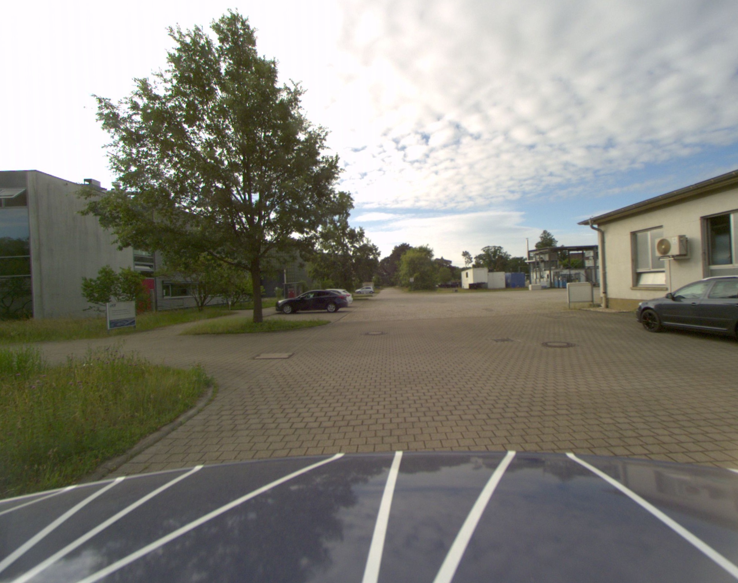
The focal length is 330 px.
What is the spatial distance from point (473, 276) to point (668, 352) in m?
47.7

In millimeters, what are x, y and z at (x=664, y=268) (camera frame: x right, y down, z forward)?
(10885, -835, 11192)

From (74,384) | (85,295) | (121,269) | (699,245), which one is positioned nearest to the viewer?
(74,384)

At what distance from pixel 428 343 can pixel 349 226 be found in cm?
3311

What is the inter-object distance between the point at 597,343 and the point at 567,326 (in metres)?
3.16

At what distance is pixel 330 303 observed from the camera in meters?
21.4

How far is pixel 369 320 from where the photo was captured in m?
16.6

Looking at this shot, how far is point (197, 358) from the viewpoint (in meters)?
9.19

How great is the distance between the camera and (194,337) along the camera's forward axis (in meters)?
12.4

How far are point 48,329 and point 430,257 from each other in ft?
227

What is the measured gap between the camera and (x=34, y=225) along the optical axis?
1828cm

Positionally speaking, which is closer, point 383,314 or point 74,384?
point 74,384

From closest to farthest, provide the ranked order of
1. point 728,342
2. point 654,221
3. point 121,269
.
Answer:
point 728,342 < point 654,221 < point 121,269

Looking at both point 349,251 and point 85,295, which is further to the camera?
point 349,251

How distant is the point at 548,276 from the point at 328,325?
53519 mm

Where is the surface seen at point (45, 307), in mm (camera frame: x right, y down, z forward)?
(-16105, 765, 18482)

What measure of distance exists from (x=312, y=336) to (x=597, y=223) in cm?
1311

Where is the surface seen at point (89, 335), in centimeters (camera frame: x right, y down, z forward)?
(-1026, 160, 1351)

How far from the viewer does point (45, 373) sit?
625 centimetres

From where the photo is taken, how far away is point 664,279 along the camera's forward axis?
11344 mm

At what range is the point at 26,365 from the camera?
6127 millimetres

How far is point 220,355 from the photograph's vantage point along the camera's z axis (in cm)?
939

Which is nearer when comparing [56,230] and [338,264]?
[56,230]
